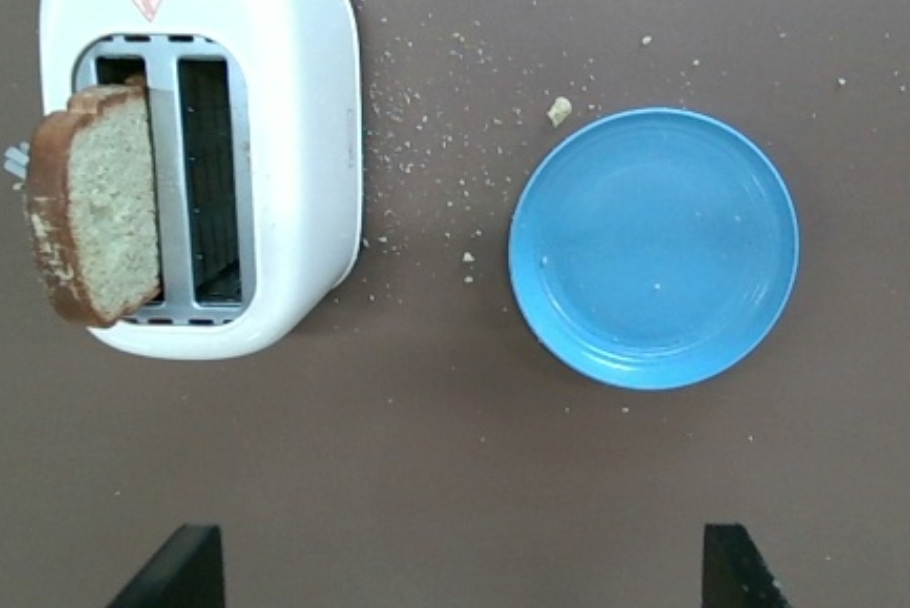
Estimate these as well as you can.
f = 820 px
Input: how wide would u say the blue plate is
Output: Approx. 0.195 m.
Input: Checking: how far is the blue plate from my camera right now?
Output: Approx. 0.568 m.
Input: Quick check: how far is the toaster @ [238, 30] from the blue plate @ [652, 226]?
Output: Approx. 0.303 m.
